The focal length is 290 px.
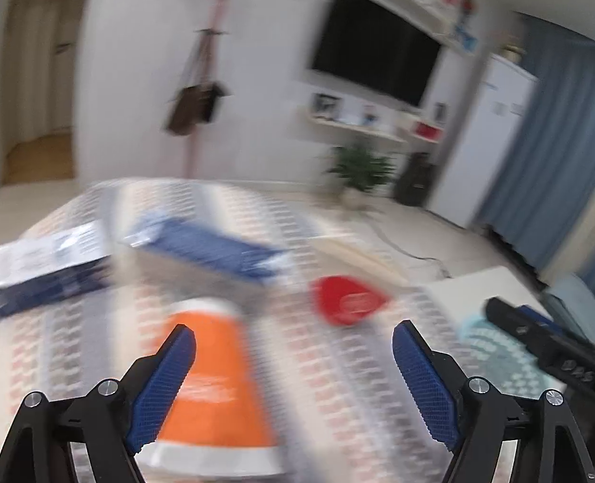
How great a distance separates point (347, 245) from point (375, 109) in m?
2.094

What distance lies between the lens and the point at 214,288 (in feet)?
0.761

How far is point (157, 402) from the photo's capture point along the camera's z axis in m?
0.072

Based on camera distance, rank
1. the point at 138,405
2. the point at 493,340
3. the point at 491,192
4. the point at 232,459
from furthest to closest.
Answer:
the point at 491,192 > the point at 493,340 > the point at 232,459 > the point at 138,405

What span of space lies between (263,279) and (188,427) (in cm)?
12.2

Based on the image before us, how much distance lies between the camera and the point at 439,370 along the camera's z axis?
77 millimetres

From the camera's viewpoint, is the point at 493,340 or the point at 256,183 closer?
the point at 493,340

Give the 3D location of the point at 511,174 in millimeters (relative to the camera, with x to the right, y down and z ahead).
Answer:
(2066, -665, 2238)

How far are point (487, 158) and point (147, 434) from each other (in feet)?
9.327

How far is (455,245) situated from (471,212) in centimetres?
46.2

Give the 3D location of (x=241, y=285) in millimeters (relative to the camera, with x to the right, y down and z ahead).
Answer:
(-42, 33, 219)

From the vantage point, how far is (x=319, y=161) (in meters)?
2.103

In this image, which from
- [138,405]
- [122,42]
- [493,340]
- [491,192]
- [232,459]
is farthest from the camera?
[491,192]

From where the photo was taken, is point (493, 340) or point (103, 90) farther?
point (103, 90)

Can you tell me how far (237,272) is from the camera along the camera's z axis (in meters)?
0.219

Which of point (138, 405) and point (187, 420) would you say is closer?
point (138, 405)

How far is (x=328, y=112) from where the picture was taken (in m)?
1.860

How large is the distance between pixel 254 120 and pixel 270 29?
597 mm

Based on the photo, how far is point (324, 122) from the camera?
180.5cm

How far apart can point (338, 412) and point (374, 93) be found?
216.6cm

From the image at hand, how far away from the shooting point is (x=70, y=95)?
1.973 meters

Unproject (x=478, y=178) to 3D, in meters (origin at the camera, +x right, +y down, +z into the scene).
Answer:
(1.649, -0.588, 2.274)

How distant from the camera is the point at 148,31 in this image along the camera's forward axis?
3.645 feet
